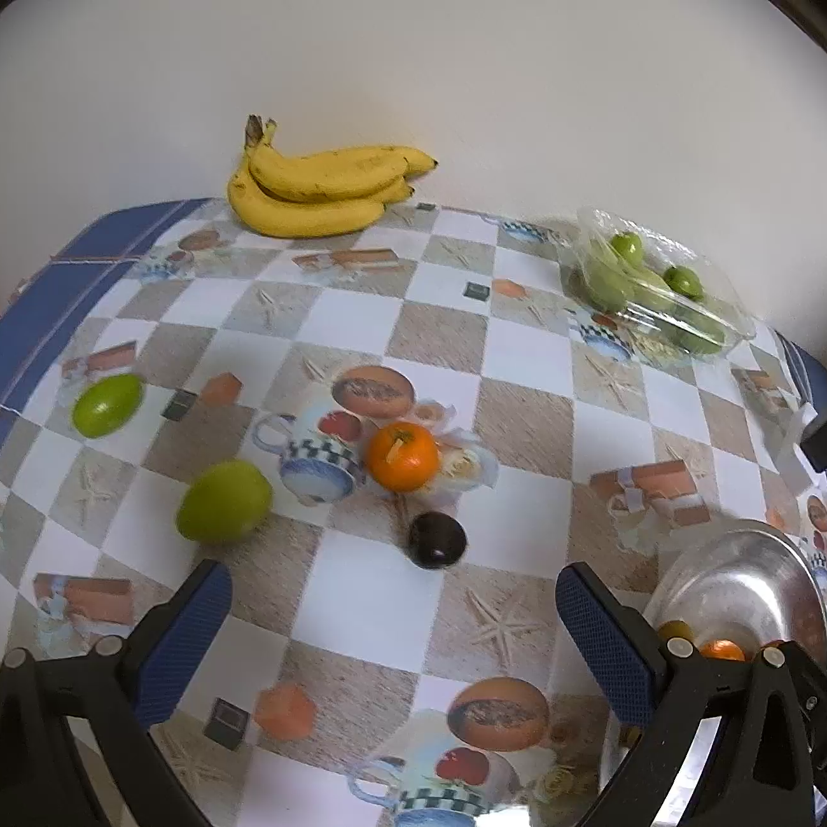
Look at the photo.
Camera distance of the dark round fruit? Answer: 7.1 inches
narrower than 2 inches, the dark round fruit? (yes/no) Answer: Yes
